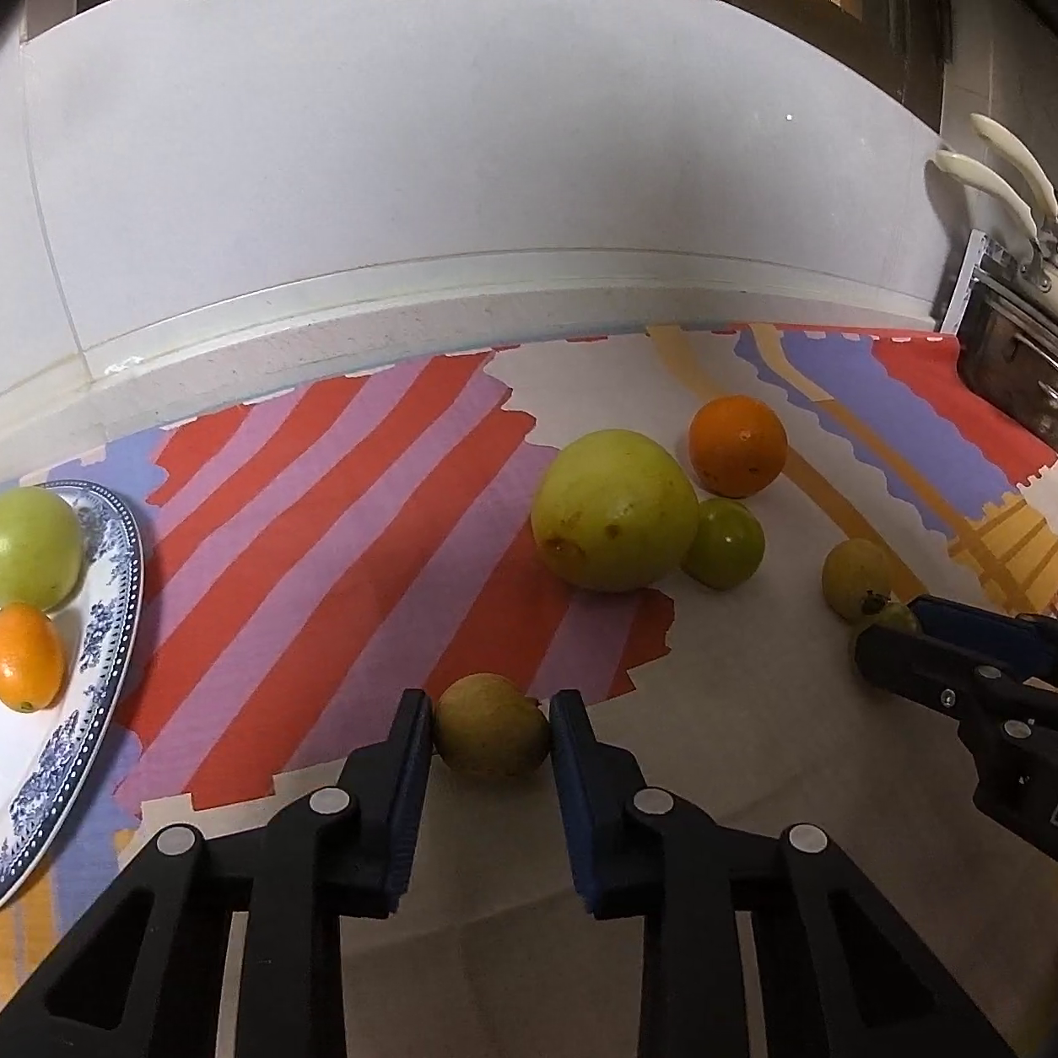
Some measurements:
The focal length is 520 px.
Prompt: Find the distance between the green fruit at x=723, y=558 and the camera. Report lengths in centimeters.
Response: 15.3 cm.

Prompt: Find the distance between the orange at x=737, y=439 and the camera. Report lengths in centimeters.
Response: 17.3 cm.

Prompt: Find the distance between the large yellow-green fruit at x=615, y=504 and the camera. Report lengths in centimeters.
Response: 13.5 cm.

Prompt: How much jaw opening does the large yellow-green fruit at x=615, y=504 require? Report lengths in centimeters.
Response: 4.7 cm.

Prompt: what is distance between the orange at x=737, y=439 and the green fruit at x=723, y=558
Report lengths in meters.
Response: 0.052 m.

